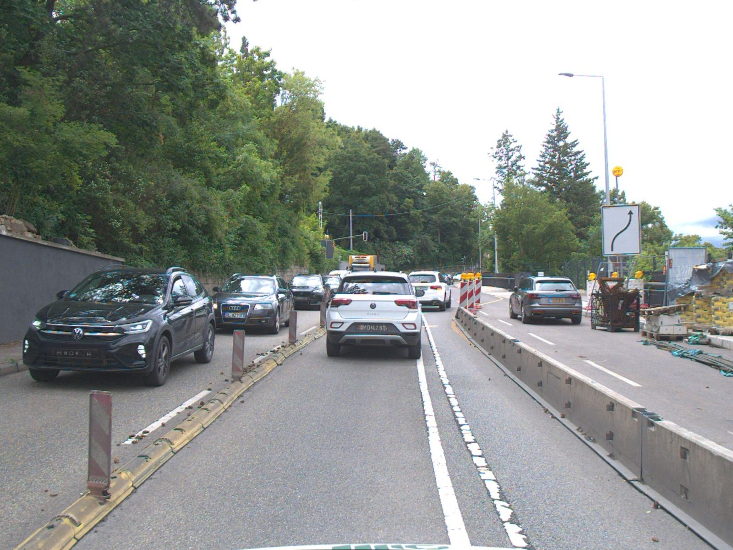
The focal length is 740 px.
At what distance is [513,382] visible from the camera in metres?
10.8

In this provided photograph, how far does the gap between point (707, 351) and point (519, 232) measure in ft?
155

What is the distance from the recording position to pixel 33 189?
643 inches

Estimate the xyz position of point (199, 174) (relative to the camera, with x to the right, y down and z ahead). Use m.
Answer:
(-6.75, -3.85, 29.75)

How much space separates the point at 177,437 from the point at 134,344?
3.28 meters

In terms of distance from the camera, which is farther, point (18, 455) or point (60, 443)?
point (60, 443)

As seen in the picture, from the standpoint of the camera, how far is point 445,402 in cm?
912

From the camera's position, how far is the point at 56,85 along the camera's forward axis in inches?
654

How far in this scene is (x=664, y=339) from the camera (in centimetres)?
1766

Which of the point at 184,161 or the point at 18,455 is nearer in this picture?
the point at 18,455

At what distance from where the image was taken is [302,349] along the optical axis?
1495 centimetres

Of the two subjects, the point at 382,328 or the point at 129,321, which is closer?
the point at 129,321

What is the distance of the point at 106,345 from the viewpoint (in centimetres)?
940

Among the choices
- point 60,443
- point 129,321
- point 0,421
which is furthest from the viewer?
point 129,321

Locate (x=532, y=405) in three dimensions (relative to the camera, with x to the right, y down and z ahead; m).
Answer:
(1.99, 1.49, 8.91)

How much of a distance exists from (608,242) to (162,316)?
730 inches

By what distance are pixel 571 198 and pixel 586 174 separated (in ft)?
13.5

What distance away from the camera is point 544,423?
7.89 meters

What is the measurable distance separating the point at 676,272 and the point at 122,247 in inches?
611

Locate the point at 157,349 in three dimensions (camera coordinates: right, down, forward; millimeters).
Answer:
(-2736, 936, 9639)

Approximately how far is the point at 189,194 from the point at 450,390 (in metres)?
15.5

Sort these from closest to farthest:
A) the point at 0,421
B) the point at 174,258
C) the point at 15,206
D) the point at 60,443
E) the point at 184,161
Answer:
the point at 60,443 → the point at 0,421 → the point at 15,206 → the point at 174,258 → the point at 184,161

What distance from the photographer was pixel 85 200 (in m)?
20.9
